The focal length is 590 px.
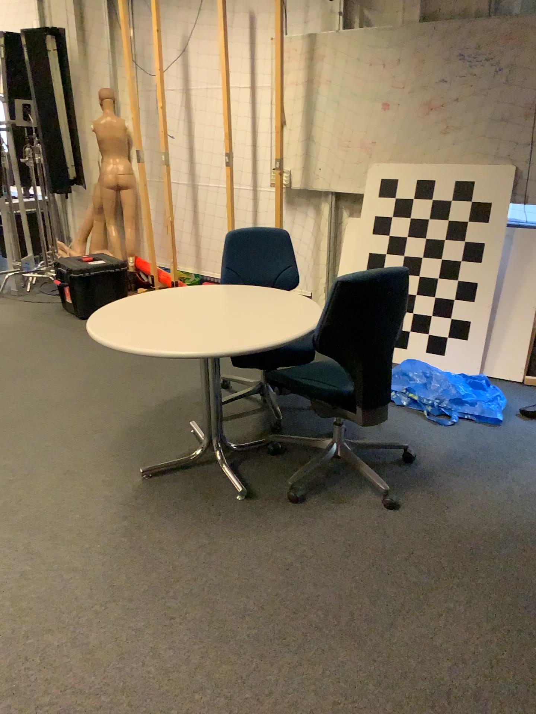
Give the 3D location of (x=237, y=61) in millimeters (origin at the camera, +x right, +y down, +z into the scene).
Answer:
(-230, -2241, 4617)

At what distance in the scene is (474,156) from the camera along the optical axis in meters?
3.60

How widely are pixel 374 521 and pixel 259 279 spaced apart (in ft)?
4.77

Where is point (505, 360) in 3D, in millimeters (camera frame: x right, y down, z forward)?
(1473, 66, 3668)

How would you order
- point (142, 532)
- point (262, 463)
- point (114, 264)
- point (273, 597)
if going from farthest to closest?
point (114, 264), point (262, 463), point (142, 532), point (273, 597)

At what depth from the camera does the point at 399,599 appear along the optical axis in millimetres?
1959

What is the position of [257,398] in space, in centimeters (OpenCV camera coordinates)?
(-6, 29, 343)

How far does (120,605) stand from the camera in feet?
6.35

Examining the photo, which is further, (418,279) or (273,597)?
(418,279)

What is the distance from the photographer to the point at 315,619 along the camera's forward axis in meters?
1.88

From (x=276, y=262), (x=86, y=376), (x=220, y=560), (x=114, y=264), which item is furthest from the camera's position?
(x=114, y=264)

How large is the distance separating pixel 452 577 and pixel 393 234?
7.83ft

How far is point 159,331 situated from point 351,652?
1.27m

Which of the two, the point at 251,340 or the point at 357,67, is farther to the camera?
the point at 357,67

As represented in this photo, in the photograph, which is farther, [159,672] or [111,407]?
[111,407]

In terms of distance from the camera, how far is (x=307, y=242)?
4.59m

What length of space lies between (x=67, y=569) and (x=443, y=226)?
2.88 m

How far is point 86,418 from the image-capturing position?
318cm

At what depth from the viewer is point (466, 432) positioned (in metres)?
3.06

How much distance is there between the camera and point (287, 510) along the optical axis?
2428mm

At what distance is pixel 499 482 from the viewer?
2.60 metres

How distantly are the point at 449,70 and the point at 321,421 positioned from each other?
228 cm

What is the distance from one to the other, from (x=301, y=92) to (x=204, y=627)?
3.52 meters
